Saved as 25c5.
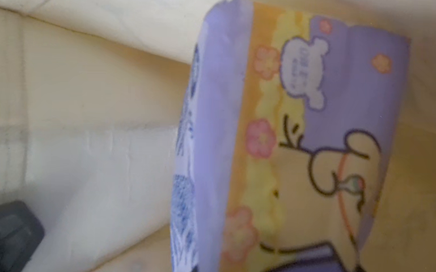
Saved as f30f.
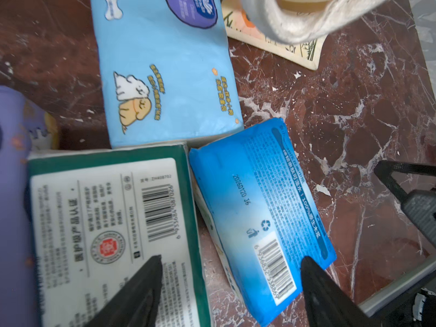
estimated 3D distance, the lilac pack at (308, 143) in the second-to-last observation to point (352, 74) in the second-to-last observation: 1.6 cm
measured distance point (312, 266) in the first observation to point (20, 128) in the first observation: 13.0 cm
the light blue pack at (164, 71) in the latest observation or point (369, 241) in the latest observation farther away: Point (369, 241) in the latest observation
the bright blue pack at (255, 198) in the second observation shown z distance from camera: 13.3 cm
